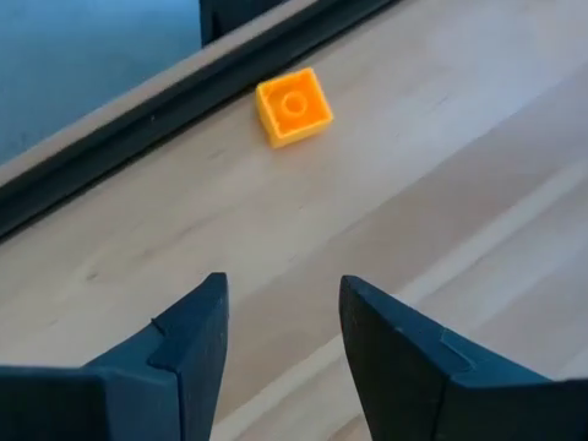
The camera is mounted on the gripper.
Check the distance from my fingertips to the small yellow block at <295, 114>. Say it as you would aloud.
fourteen centimetres

